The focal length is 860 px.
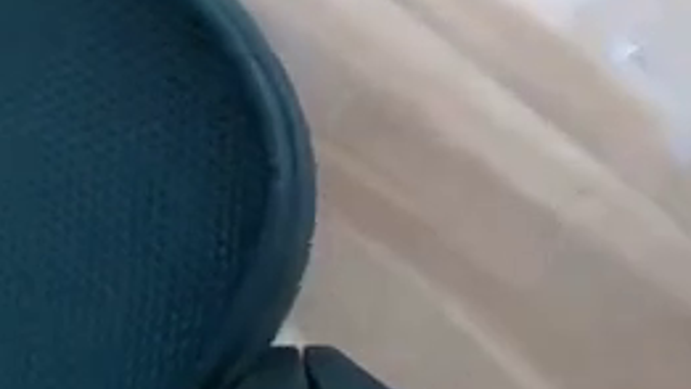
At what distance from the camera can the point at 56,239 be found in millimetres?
116

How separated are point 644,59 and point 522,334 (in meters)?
0.04

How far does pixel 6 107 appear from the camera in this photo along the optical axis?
4.58 inches

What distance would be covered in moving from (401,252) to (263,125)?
0.085 feet

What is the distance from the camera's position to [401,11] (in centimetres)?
12.2

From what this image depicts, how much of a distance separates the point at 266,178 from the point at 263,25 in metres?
0.02

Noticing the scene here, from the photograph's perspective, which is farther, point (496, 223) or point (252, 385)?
point (496, 223)

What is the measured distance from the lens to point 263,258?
11.6 centimetres

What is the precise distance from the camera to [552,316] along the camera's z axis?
0.400 ft

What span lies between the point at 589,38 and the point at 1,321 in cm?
9.0

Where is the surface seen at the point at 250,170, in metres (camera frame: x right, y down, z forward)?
(-0.013, -0.003, 0.117)

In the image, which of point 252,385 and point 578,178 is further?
point 578,178

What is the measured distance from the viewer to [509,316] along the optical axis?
0.12 metres

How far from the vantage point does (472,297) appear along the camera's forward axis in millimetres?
122

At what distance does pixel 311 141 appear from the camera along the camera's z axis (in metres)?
0.12

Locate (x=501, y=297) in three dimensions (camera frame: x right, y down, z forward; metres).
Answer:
(0.021, 0.014, 0.122)

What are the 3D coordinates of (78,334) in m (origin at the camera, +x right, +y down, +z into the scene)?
(-0.038, 0.020, 0.116)

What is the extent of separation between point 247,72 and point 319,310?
34mm

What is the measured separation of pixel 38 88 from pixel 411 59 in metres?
0.05

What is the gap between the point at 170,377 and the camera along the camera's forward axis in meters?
0.12
